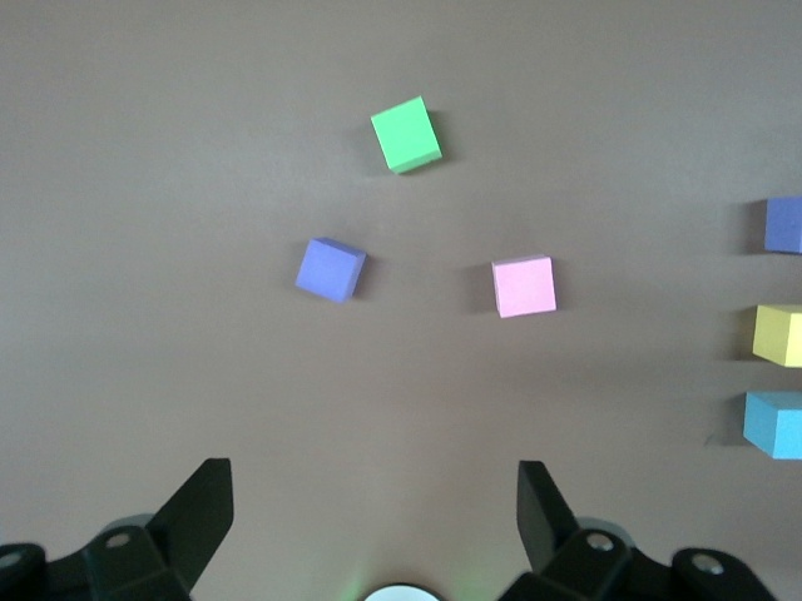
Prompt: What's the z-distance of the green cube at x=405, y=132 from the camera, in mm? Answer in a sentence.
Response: The green cube at x=405, y=132 sits 534 mm from the camera.

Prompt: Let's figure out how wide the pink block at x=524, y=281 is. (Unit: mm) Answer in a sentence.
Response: The pink block at x=524, y=281 is roughly 64 mm across.

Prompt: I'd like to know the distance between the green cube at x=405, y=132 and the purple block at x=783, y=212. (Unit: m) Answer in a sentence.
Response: The actual distance between the green cube at x=405, y=132 and the purple block at x=783, y=212 is close to 0.431 m.

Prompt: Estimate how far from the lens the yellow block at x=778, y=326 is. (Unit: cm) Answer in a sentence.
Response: From where the picture was taken, the yellow block at x=778, y=326 is about 54.3 cm away.

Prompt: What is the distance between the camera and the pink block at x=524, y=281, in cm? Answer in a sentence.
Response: From the viewpoint of this photo, the pink block at x=524, y=281 is 54.7 cm away.

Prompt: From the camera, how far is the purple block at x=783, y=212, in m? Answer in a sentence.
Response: Along the camera's viewing axis, the purple block at x=783, y=212 is 0.537 m out.

